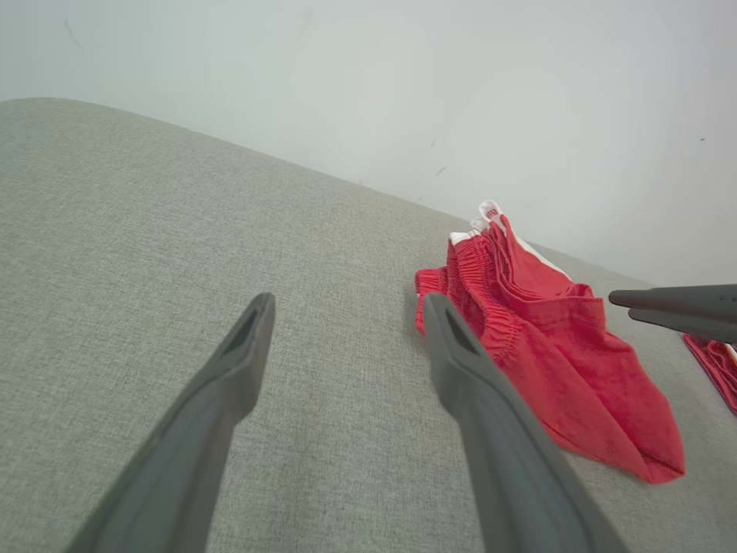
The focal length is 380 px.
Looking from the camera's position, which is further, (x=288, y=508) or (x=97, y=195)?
(x=97, y=195)

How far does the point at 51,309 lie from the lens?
0.17m

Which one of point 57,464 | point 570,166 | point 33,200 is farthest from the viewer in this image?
point 570,166

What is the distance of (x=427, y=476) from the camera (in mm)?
185

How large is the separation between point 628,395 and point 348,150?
1.533 feet

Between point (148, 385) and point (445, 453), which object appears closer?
point (148, 385)

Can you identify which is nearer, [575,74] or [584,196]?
[575,74]

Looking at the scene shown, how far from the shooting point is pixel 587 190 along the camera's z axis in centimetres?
63.1

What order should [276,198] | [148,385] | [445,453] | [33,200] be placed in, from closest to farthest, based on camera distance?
[148,385], [445,453], [33,200], [276,198]

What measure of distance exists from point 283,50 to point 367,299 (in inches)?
15.98

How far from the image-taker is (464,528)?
17.3 centimetres

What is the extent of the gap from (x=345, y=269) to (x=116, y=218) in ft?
0.53

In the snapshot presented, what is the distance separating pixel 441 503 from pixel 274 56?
20.98 inches

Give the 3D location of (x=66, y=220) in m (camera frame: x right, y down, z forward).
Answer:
(-0.192, -0.036, 0.218)

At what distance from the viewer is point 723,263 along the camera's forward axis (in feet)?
2.44

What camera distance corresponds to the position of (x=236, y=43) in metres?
0.47

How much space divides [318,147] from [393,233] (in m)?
0.29

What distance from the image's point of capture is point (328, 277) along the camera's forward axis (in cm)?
26.1

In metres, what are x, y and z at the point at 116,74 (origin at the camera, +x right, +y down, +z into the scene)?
(-0.354, -0.284, 0.478)

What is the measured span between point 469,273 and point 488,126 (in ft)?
1.34

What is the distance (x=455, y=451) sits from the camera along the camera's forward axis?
200mm

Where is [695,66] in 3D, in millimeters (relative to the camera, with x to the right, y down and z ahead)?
(467, -300, 524)

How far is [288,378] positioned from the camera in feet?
0.64
